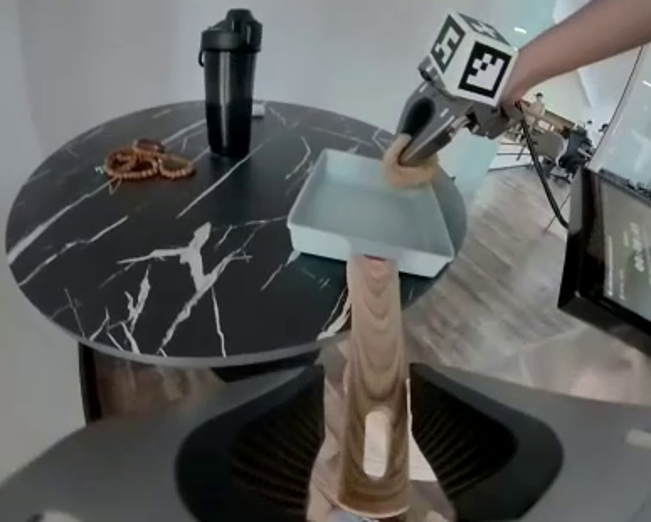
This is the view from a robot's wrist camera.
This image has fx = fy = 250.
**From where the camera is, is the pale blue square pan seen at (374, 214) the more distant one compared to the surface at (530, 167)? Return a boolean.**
False

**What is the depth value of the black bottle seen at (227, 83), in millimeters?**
I'd estimate 312 mm.

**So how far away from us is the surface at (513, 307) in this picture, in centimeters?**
114.8 cm, roughly.

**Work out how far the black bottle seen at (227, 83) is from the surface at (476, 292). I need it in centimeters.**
About 137.9 cm, straight-line.

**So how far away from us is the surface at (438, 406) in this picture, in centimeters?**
It's about 7.4 cm away.

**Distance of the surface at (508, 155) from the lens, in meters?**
I'd estimate 2.684 m.

